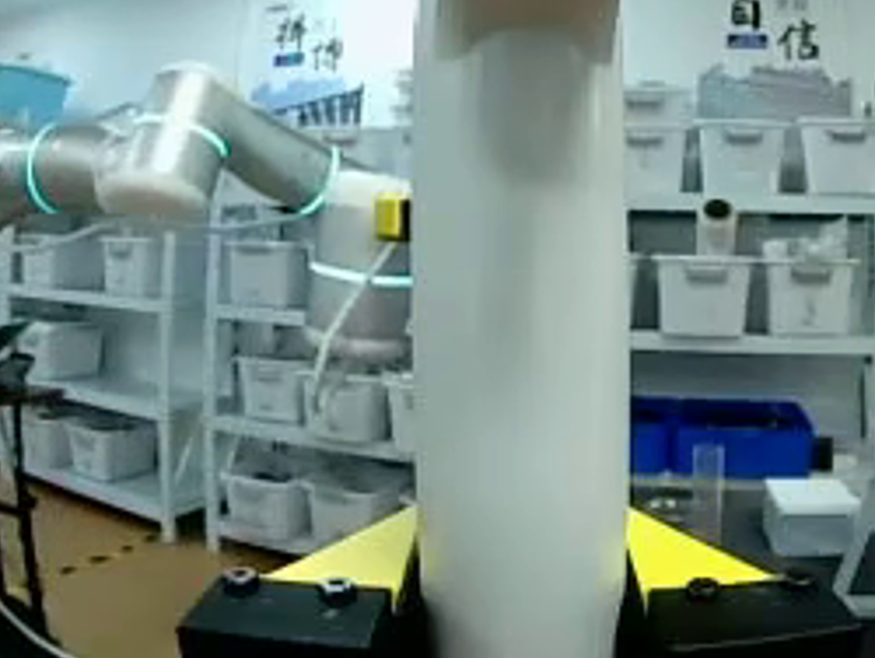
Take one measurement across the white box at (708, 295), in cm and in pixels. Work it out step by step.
True size ≈ 25.4 cm
Opposite edges: (659, 295), (747, 295)
Size in the image = 747 - 659 = 88 px
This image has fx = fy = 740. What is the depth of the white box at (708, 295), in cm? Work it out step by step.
Depth = focal length × true size / size in the image = 740 × 25.4 / 88 = 213.6 cm
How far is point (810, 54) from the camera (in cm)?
262.3
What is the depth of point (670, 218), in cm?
259.4
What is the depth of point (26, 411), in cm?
292.8
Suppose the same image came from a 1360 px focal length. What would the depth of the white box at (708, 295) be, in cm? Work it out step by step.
Depth = focal length × true size / size in the image = 1360 × 25.4 / 88 = 392.5 cm
